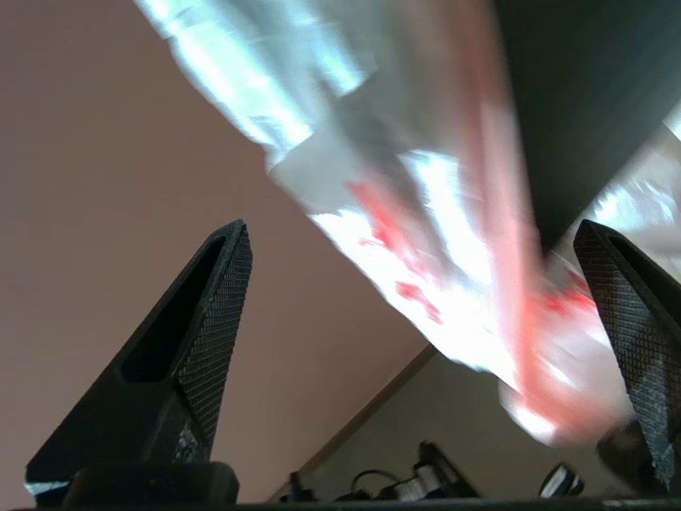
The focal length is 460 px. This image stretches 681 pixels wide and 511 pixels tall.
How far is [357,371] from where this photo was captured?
0.852m

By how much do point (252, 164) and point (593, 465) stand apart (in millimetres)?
647

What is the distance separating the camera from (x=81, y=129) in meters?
0.710

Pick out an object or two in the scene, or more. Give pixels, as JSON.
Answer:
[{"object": "dark bin wall", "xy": [564, 106]}]

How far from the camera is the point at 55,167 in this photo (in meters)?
0.713

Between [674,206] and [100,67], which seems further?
[100,67]

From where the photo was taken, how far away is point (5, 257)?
0.720 m

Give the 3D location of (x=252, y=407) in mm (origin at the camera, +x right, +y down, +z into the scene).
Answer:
(-152, 267, 821)

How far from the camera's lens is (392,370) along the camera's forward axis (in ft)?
2.825

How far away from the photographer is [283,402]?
82.9 cm

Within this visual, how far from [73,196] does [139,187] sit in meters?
0.093

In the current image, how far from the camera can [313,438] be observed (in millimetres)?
852

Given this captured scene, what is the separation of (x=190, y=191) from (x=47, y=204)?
0.202 m

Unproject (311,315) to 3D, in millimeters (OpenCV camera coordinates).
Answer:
(-50, 106, 815)

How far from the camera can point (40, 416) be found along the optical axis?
764 mm

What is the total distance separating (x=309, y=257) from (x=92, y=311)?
0.347m

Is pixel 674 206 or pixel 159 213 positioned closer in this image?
pixel 674 206

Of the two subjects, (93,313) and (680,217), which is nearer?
(680,217)
